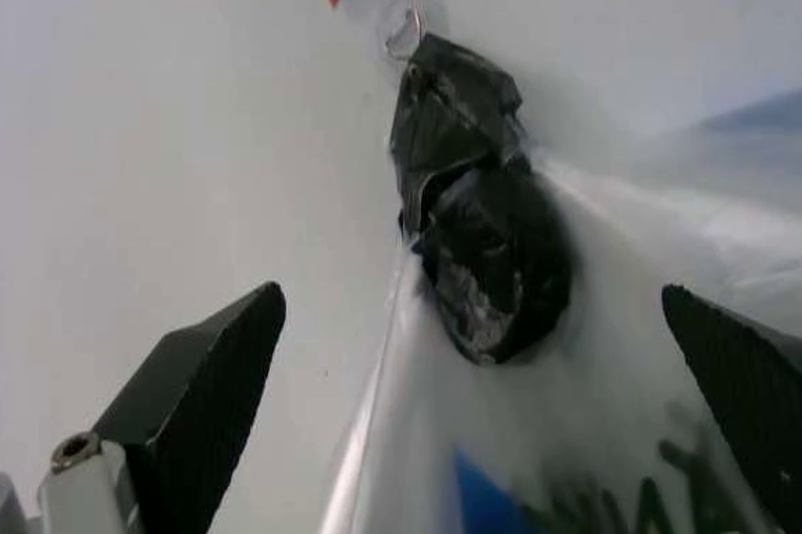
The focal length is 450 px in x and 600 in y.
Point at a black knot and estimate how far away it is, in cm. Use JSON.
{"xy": [477, 230], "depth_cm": 18.9}
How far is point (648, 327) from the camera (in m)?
0.174
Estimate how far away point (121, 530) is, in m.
0.061
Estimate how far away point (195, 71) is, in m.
0.285
